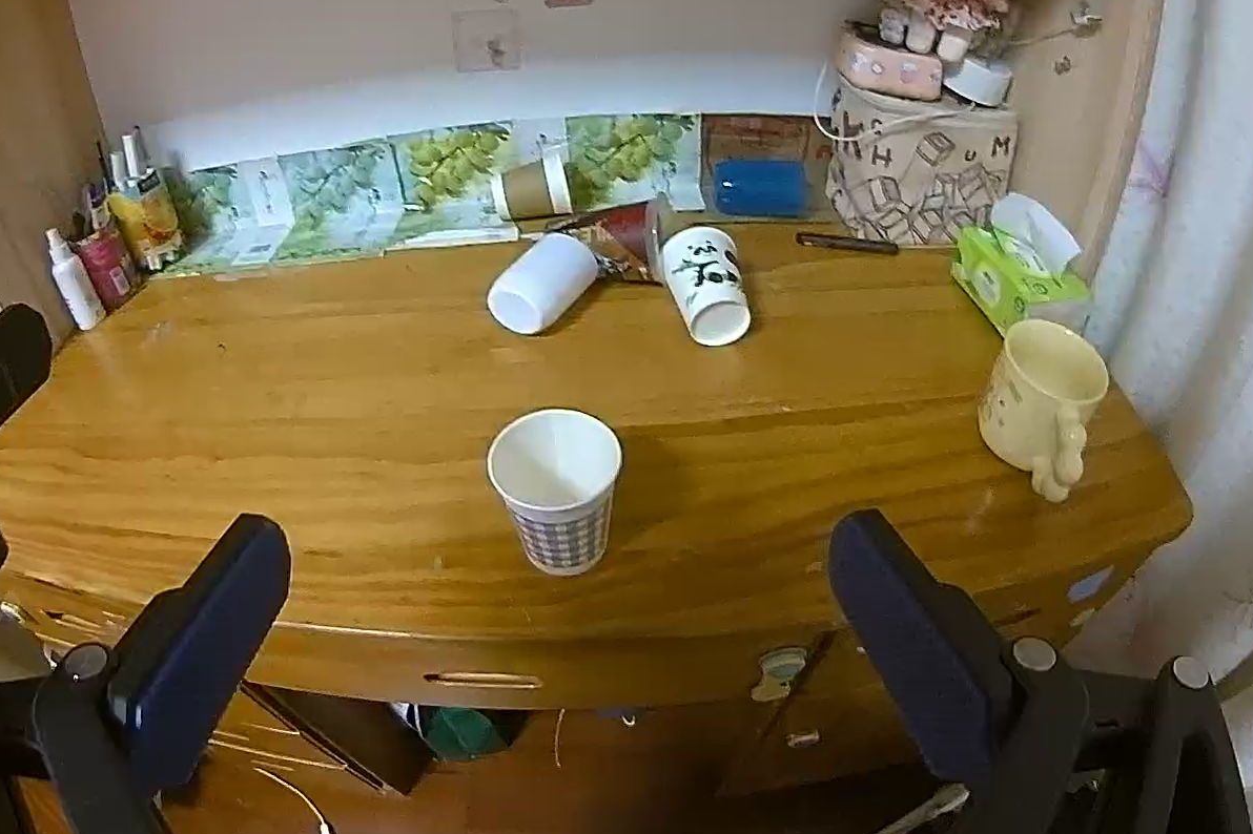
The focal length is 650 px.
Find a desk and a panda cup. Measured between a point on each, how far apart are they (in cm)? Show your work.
Desk: pixel (301, 409), depth ≈ 50.5 cm
Panda cup: pixel (707, 283), depth ≈ 50.7 cm
Offset across the image ≈ 34.8 cm
Depth offset = 50.7 - 50.5 = 0.2 cm
Straight-line distance = sqrt(offset across the image^2 + depth offset^2) = sqrt(34.8^2 + 0.2^2) = 34.8 cm
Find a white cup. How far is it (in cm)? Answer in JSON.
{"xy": [542, 283], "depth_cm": 53.9}
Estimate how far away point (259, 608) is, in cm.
8.5
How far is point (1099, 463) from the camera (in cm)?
37.3
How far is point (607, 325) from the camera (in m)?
0.56
